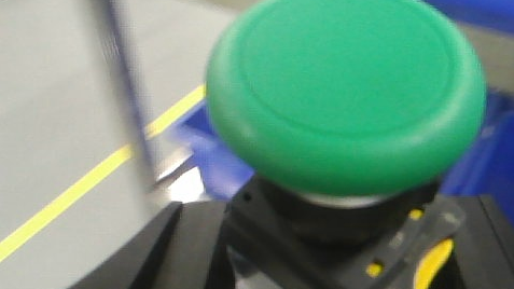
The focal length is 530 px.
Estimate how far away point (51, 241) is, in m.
1.423
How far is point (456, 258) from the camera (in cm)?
9.5
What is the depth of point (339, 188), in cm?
8.6
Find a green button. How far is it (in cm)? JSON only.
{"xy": [347, 88], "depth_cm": 9.2}
